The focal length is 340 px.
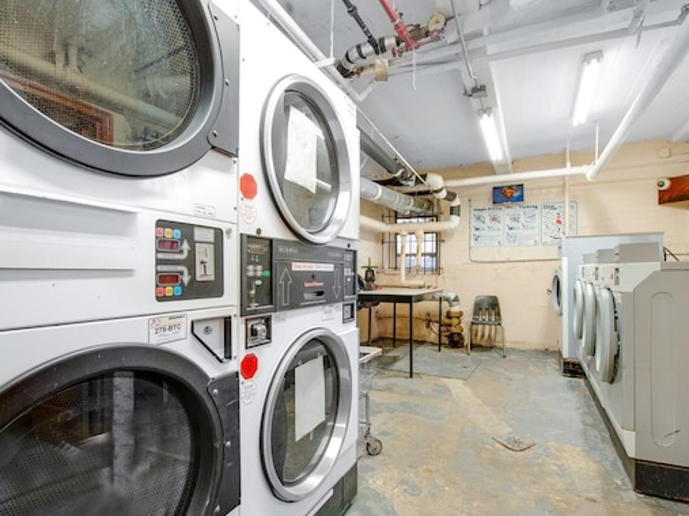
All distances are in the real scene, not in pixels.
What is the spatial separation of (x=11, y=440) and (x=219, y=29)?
1.03 meters

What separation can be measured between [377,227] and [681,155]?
387cm

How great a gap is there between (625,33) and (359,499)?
3.14 metres

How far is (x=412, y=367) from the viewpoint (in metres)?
3.88

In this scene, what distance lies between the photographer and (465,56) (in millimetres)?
2267

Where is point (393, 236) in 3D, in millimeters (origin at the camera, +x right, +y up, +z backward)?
(867, 352, -6002)

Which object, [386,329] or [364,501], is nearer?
[364,501]

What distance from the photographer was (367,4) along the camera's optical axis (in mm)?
2138

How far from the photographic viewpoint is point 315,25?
2.34m

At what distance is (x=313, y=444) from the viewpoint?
1462 mm

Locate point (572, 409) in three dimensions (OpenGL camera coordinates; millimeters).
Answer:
(1914, -1276, -2767)

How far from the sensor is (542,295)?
4.83m

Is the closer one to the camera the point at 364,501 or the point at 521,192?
the point at 364,501

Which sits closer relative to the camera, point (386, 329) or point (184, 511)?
point (184, 511)

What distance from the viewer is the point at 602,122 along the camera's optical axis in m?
3.76

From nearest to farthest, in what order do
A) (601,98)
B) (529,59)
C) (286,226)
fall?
(286,226) → (529,59) → (601,98)

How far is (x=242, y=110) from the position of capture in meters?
1.03

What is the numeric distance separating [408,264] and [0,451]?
5.45 meters

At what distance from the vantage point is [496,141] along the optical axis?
3.70 m

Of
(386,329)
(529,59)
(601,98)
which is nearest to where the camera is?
(529,59)

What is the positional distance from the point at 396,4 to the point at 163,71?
6.10 feet

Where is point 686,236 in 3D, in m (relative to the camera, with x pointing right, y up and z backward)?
(4.27, 0.25, -4.19)

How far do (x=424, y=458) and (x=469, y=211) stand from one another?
13.3ft
